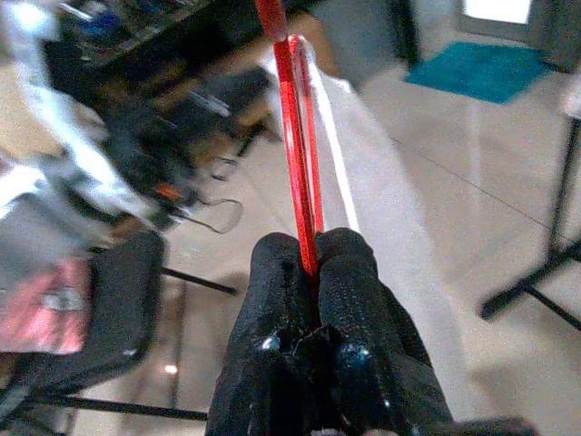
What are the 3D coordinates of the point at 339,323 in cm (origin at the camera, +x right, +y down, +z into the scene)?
(0.8, 1.9, 6.3)

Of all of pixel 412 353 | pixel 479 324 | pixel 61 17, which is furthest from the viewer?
pixel 479 324

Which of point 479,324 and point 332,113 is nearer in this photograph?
point 332,113

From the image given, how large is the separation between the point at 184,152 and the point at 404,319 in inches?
7.04

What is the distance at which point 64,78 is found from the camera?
0.180 metres

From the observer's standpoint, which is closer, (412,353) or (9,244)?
(412,353)

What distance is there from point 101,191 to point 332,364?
0.201 meters

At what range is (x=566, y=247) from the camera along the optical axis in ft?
2.973

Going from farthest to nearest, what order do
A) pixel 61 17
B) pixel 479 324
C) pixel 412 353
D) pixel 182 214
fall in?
pixel 479 324
pixel 182 214
pixel 61 17
pixel 412 353

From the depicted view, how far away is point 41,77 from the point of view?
0.571 ft

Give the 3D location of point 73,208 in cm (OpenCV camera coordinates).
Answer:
(-14.0, -0.4, 23.2)

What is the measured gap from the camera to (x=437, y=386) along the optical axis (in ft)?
0.205

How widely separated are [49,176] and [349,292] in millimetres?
224

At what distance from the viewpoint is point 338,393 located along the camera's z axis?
0.060 meters

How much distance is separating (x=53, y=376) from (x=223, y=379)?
1.056 metres

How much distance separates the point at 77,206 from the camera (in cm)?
23.3

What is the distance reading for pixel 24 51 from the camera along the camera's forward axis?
0.556 ft

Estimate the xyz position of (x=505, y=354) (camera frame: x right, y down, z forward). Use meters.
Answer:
(0.490, 0.323, 0.841)

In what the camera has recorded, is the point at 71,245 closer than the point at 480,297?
Yes

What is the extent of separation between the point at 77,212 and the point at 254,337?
217 mm

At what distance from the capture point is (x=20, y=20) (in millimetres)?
164

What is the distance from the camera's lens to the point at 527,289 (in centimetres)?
88.8
